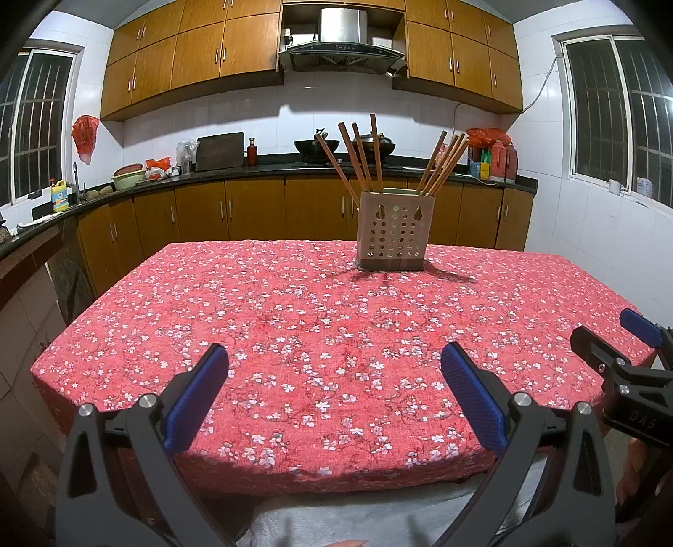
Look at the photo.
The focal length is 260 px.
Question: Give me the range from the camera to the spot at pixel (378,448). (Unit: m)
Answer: 0.168 meters.

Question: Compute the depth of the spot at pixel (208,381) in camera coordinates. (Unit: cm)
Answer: 8.9 centimeters.

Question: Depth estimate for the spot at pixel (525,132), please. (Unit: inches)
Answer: 59.2 inches.

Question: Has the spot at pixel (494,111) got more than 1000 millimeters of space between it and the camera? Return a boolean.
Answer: True

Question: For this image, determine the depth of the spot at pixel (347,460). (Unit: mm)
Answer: 158 millimeters.

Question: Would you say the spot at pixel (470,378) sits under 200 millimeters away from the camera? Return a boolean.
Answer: True

